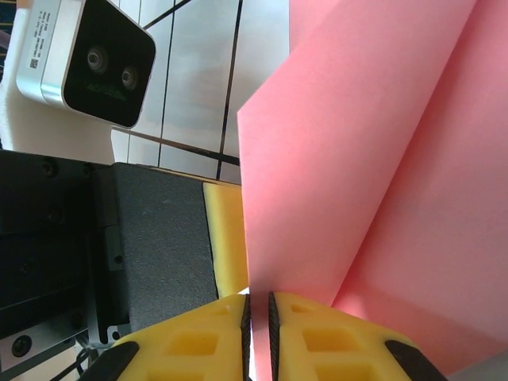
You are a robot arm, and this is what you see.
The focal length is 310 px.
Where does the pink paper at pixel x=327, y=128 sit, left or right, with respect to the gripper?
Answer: Right
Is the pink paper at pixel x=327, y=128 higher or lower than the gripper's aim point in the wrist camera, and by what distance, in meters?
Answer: Up by 0.052 m
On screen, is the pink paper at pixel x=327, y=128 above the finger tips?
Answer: Yes
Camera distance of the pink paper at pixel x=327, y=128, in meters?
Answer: 0.079 m
